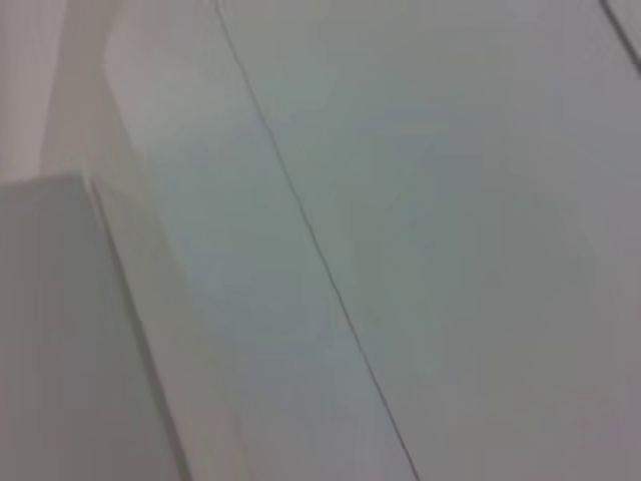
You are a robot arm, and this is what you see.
Pixel x=314, y=260 — depth?
=> 0.660 m.
Pixel x=55, y=387 — depth?
=> 1.204 m.
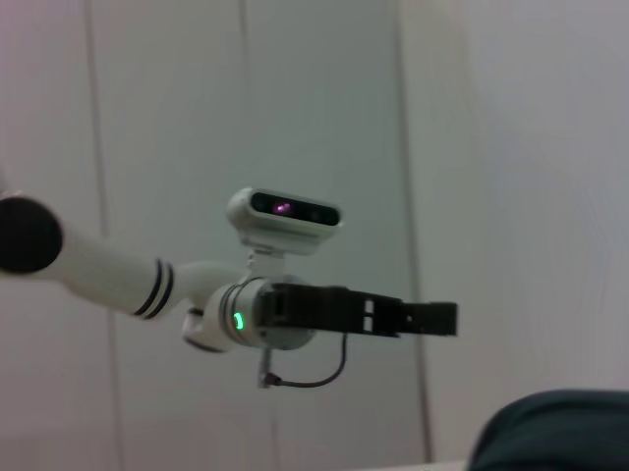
Pixel x=114, y=435 — depth?
=> 1.381 m.
Pixel x=284, y=444 — depth?
=> 1.404 m.
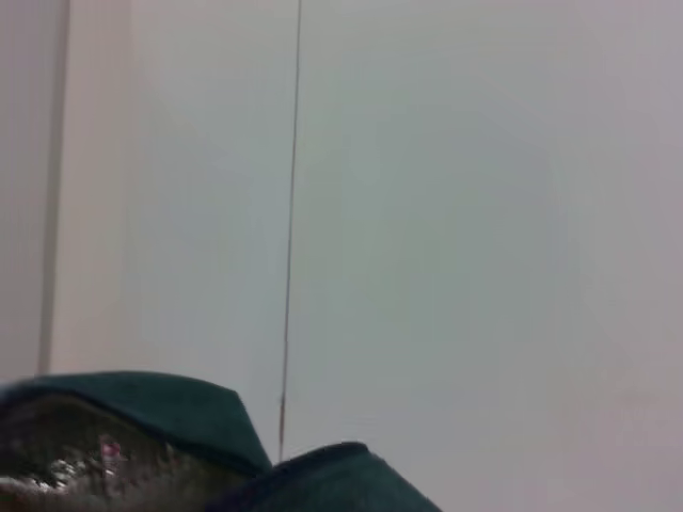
Pixel x=171, y=28 — depth?
=> 0.770 m.
Pixel x=199, y=242 — depth?
=> 0.717 m.
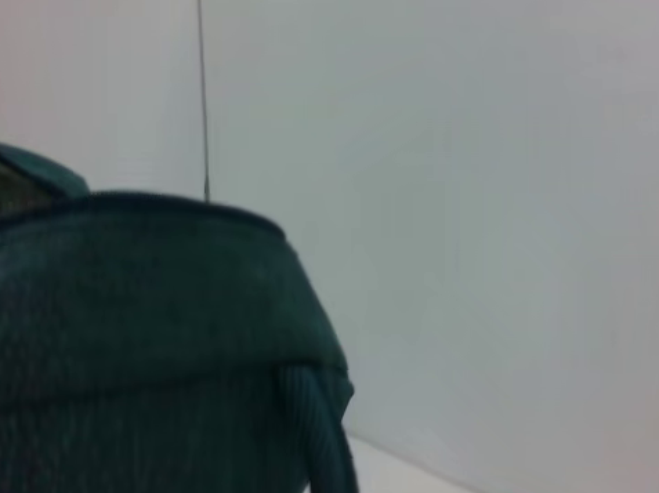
Pixel x=189, y=127 — depth?
=> 0.612 m.
Pixel x=585, y=341 — depth?
=> 0.413 m.
